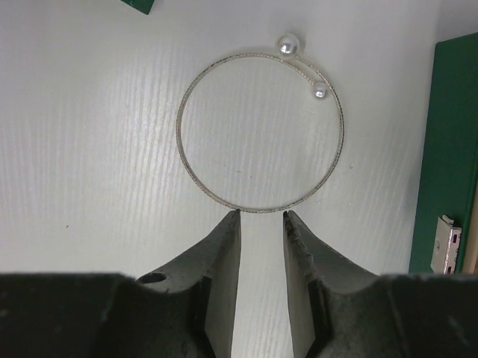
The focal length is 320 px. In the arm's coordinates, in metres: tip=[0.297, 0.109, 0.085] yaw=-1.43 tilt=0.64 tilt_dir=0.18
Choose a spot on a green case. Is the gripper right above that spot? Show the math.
Green case: pixel (467, 55)
Going straight down, the gripper lands at: (265, 176)
Error right in the image ≈ 0.104 m
Error up in the image ≈ 0.074 m
Image right, in the arm's axes = (cos(yaw), sin(yaw)) = (cos(-1.43), sin(-1.43)) = (0.140, -0.990)
Image up, in the arm's axes = (-sin(yaw), cos(yaw)) = (0.990, 0.140)
Move = error right * image right + error up * image up = 0.104 * (0.140, -0.990) + 0.074 * (0.990, 0.140) = (0.088, -0.093) m
New position = tip + move = (0.297, 0.109) + (0.088, -0.093) = (0.385, 0.016) m
Length of the move = sqrt(0.088^2 + (-0.093)^2) = 0.128 m
Lined up (within 0.02 m)? 0.128 >= 0.02, so no
